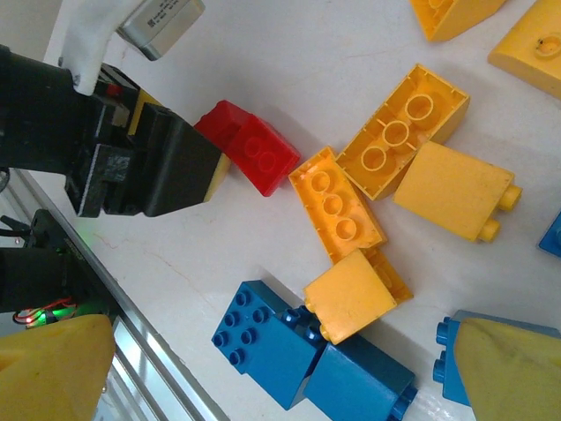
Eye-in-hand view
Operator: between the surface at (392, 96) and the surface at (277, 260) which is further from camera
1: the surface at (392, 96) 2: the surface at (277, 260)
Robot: 2
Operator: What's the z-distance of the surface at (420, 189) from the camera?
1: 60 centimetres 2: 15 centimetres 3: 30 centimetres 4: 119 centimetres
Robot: 2
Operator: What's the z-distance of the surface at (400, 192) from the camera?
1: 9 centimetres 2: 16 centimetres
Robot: 2
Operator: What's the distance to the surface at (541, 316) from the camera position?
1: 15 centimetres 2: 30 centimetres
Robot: 1
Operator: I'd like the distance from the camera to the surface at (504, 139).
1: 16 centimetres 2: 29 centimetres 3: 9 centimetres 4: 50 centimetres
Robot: 1
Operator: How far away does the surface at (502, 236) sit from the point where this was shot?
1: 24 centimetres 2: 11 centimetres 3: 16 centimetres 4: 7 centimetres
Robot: 3
